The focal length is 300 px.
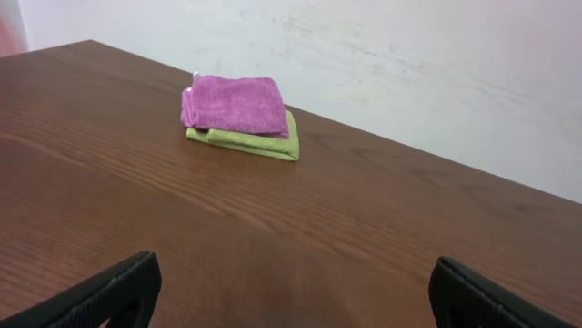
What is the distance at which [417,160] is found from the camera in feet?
1.877

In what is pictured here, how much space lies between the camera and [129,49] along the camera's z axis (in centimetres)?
67.9

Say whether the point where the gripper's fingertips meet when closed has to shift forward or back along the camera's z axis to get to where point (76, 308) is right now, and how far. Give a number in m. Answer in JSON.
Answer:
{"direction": "back", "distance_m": 0.034}

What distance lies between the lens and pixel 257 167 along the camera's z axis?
0.419m

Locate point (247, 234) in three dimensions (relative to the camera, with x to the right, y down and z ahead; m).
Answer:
(-0.048, 0.074, 0.316)

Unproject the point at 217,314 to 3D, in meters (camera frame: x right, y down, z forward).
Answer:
(-0.062, 0.123, 0.241)

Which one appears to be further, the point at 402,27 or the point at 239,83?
the point at 402,27

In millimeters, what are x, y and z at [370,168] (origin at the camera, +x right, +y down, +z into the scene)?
(131, 5, 500)

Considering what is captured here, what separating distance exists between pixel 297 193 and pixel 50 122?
33.7 centimetres

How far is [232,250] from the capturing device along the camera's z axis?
0.296m

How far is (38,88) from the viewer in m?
0.437

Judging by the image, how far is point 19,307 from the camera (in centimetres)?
20.9

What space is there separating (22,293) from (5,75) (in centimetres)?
40.2

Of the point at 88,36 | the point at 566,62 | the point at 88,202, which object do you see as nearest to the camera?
the point at 88,202

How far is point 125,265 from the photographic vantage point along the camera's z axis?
0.080 m

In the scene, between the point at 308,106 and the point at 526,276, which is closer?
the point at 526,276

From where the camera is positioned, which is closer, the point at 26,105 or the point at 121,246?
the point at 121,246

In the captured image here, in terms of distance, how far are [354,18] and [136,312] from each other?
590 millimetres

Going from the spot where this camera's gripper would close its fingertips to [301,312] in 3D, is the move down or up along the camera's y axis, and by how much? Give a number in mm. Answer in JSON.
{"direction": "down", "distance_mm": 96}

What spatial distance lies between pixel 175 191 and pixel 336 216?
0.199m

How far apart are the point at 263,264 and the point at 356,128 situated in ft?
1.351

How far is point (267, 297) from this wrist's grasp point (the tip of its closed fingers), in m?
0.190

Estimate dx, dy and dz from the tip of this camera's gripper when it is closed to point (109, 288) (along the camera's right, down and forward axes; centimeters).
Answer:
(-4.3, -0.4, -2.4)

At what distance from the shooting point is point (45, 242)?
251 millimetres

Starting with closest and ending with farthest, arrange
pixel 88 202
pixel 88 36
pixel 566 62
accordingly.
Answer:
1. pixel 88 202
2. pixel 566 62
3. pixel 88 36

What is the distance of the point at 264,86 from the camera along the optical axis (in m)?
0.481

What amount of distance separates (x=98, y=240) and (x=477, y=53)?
2.117 feet
